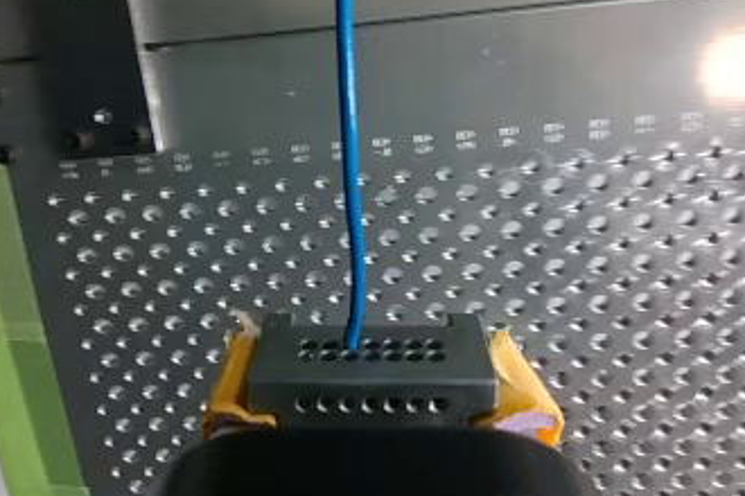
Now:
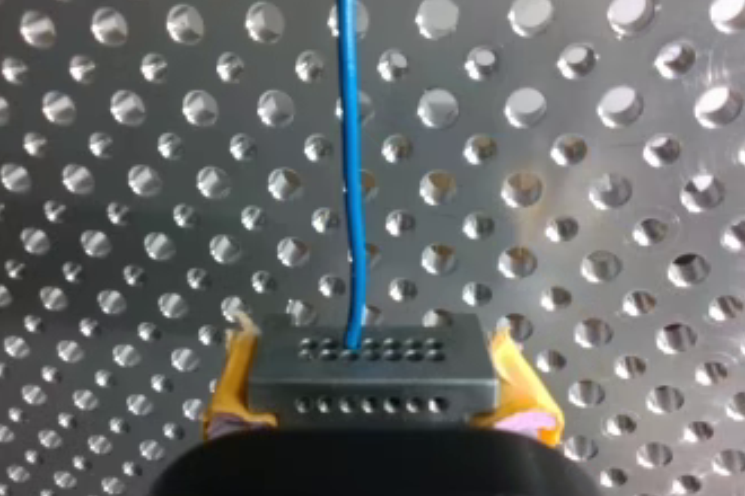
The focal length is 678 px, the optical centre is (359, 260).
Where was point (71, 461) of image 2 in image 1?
out of view
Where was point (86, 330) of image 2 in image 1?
out of view
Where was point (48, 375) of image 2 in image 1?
out of view
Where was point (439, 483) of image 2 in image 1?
on the gripper
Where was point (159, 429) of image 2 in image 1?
out of view
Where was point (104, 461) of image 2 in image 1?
out of view
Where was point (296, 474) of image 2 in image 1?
on the gripper
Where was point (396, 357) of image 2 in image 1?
on the gripper
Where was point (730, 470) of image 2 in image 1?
out of view
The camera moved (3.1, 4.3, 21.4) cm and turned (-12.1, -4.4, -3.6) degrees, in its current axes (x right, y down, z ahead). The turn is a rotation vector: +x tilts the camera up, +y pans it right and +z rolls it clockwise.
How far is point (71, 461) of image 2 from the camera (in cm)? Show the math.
Same point in image 1: out of view, so can't triangulate
Depth ≈ 24.9 cm
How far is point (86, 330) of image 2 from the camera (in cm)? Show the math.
Same point in image 1: out of view, so can't triangulate
Depth ≈ 21.8 cm
